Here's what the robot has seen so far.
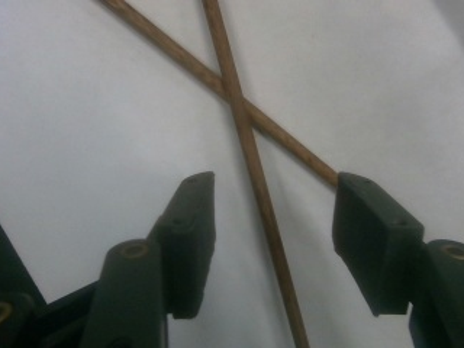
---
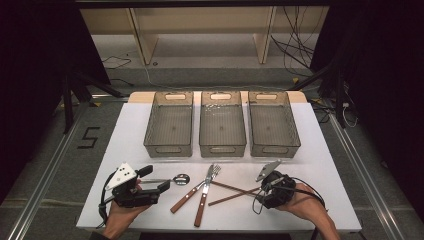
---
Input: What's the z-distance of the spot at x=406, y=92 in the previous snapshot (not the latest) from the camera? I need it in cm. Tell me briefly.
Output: 14 centimetres or so.
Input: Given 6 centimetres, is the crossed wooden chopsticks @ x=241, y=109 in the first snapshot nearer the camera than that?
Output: no
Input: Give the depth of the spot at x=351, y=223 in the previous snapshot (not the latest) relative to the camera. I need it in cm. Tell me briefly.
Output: Roughly 9 centimetres.
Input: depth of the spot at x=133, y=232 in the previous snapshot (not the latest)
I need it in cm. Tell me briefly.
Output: I'd estimate 13 centimetres.
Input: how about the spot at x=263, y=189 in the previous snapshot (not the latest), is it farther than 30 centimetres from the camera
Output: no
